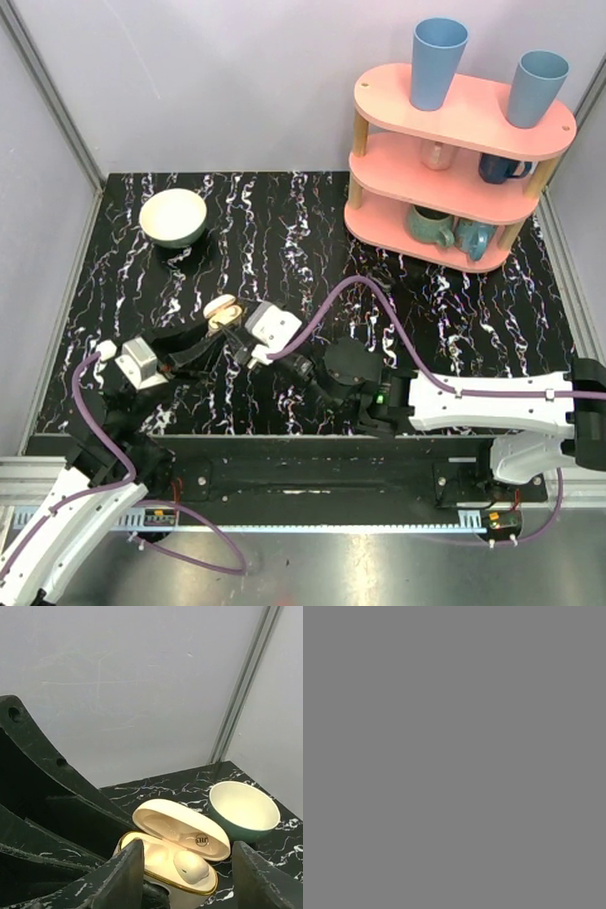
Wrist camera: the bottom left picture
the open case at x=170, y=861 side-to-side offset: left 7 mm
